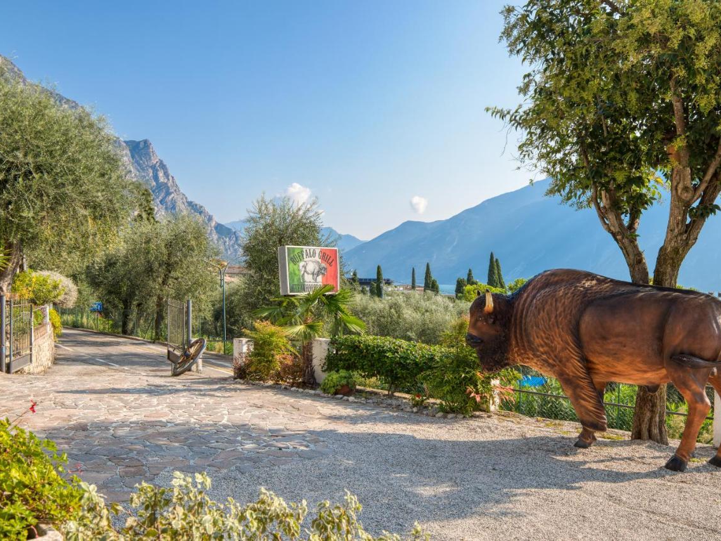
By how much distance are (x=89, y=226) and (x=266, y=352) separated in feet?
24.1

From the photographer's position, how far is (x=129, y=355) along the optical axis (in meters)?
22.4

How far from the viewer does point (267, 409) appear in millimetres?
10060

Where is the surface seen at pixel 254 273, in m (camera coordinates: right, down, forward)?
(-4.93, 0.15, 24.75)

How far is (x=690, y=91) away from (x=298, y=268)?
30.9 ft

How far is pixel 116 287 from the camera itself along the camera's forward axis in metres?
32.7

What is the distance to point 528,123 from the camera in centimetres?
803

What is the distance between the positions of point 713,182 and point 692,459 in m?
3.79

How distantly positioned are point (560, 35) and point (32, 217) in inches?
536

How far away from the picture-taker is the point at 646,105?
7.36 metres

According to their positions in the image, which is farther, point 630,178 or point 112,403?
point 112,403

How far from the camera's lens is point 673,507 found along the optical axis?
17.0 ft

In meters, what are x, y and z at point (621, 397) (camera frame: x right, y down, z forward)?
(6.36, 3.10, 12.71)

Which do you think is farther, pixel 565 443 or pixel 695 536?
pixel 565 443

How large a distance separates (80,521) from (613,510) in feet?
15.5

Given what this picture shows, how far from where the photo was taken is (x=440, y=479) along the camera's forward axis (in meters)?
5.99

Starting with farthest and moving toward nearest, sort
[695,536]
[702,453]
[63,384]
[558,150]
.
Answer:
[63,384]
[558,150]
[702,453]
[695,536]

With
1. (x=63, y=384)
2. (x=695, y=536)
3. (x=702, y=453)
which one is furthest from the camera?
(x=63, y=384)

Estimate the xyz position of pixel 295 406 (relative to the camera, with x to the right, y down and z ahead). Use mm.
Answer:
(-1275, 2684, 10478)

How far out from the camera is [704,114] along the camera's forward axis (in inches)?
267

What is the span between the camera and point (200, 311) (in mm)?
30648

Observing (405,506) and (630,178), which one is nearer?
(405,506)

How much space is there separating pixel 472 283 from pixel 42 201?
158 ft
